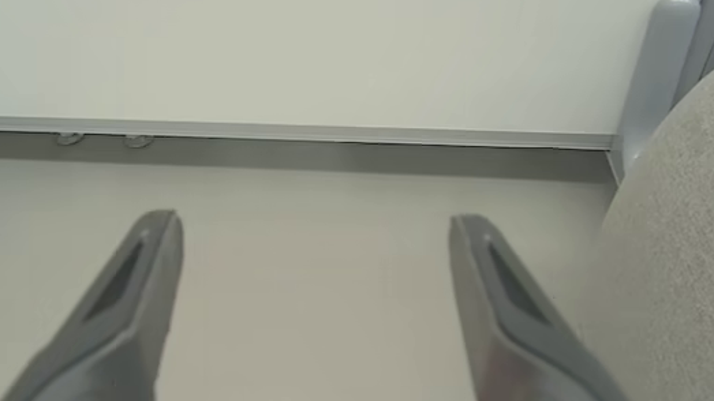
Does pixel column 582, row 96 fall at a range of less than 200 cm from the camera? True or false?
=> true
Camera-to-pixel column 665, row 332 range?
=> approximately 35.1 cm
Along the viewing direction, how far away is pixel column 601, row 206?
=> approximately 74.4 cm
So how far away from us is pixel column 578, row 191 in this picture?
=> approximately 75.9 cm
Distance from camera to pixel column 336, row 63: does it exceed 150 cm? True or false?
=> false
